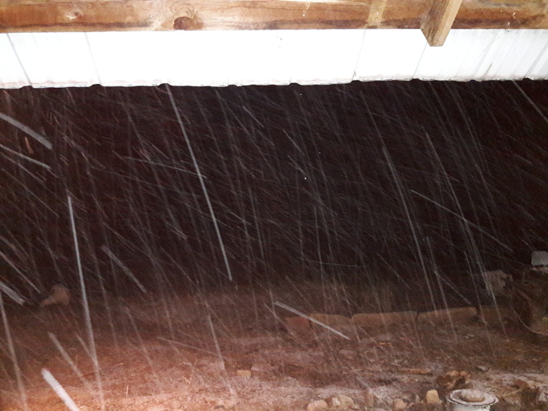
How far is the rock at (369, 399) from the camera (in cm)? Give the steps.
Opposite edges: (370, 389), (370, 407)
True span ≈ 15.8 cm
Span in the image = 407 - 389 = 18 px
Focal length ≈ 440 px
Depth = focal length · true span / span in the image = 440 · 15.8 / 18 = 386.2 cm
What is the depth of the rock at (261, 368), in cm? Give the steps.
Opposite edges: (250, 368), (275, 368)
True span ≈ 25.4 cm
Span in the image = 275 - 250 = 25 px
Depth = focal length · true span / span in the image = 440 · 25.4 / 25 = 447.0 cm
